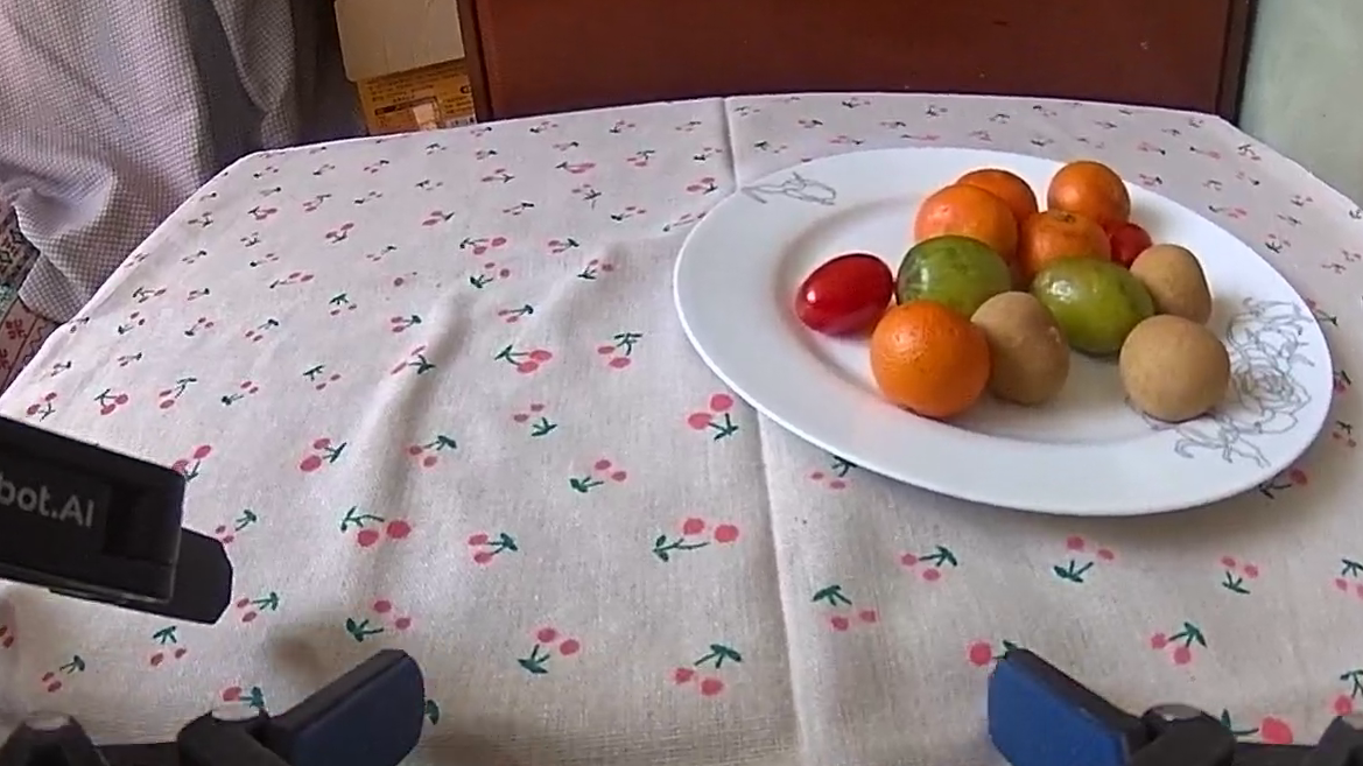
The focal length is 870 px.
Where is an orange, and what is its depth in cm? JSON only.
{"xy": [926, 352], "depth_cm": 19.5}
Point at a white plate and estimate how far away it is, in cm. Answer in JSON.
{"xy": [1081, 452], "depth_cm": 19.1}
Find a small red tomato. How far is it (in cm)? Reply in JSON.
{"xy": [848, 294], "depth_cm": 23.3}
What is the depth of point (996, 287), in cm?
22.0
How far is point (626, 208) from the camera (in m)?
0.329
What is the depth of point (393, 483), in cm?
21.2
